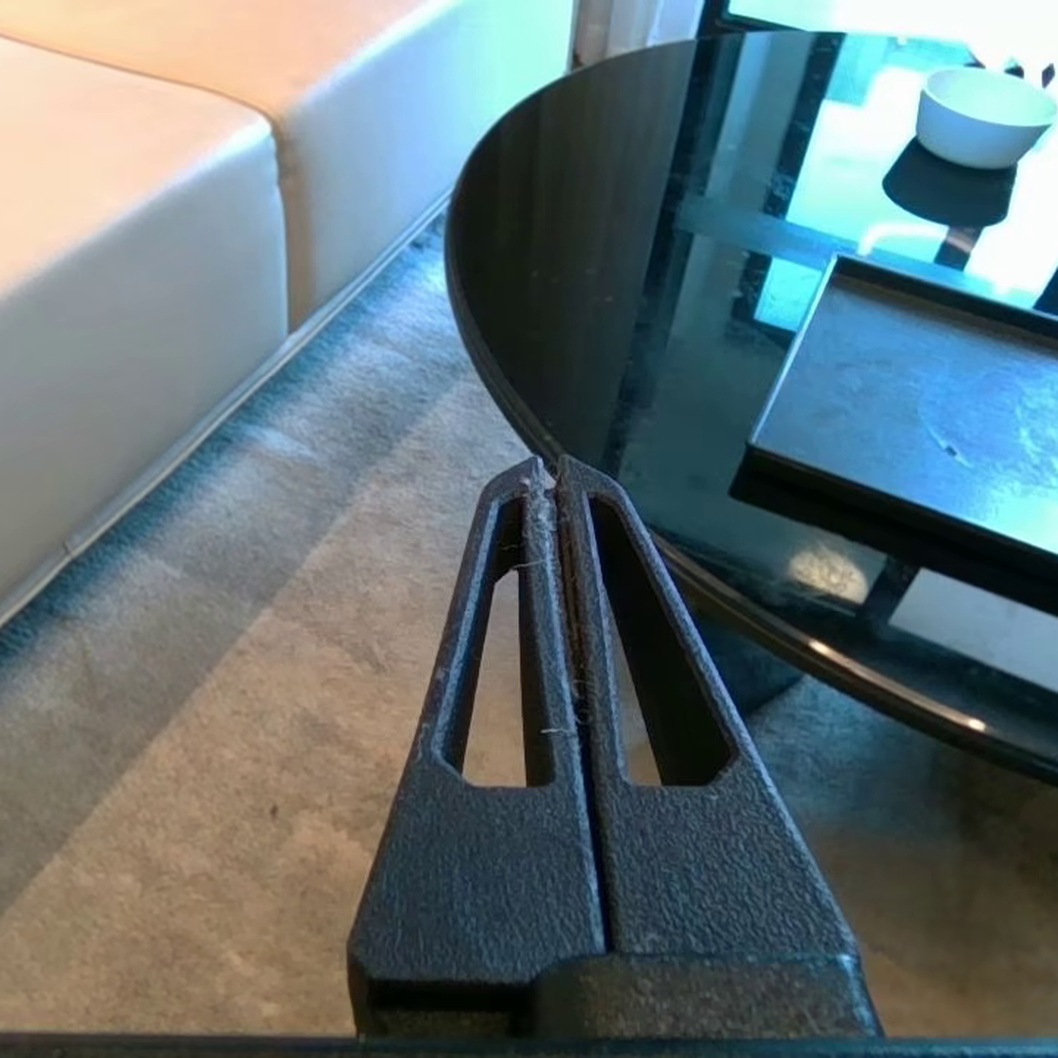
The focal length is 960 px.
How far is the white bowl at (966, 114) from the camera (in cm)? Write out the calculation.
True size ≈ 10.4 cm
Edges: (919, 103), (1041, 133)
Size in the image = √((1041 - 919)² + (133 - 103)²) = 126 px
Distance from the camera = focal length · true size / size in the image = 960 · 10.4 / 126 = 79.2 cm
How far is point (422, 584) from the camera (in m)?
1.045
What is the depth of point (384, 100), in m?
1.107
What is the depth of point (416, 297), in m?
1.411
